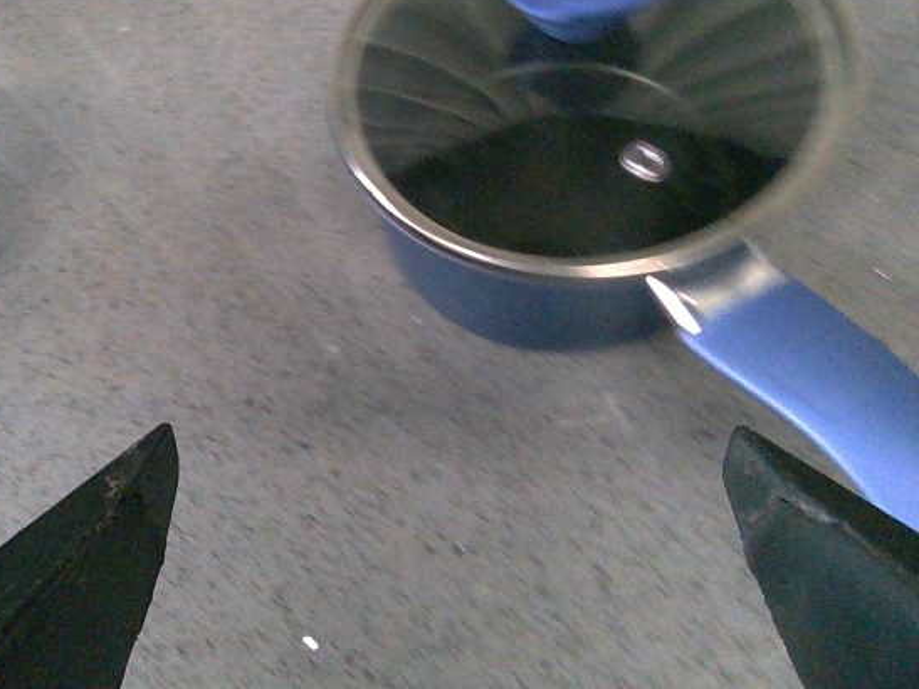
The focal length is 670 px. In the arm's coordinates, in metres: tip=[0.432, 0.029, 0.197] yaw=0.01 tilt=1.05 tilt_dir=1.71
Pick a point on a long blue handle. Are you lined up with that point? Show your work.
Long blue handle: at (787, 345)
Spot straight below the gripper: (498, 578)
Error right in the picture ≈ 0.086 m
Error up in the picture ≈ 0.049 m
Picture right, in the arm's axes = (cos(yaw), sin(yaw)) = (cos(0.01), sin(0.01)) = (1.000, 0.010)
Picture up, in the arm's axes = (-sin(yaw), cos(yaw)) = (-0.010, 1.000)
Move = error right × picture right + error up × picture up = 0.086 × (1.000, 0.010) + 0.049 × (-0.010, 1.000) = (0.086, 0.050) m
Goal = tip + move = (0.432, 0.029) + (0.086, 0.050) = (0.518, 0.079) m
Length of the move = √(0.086² + 0.050²) = 0.099 m
Lined up (within 0.02 m)? 0.099 ≥ 0.02, so no
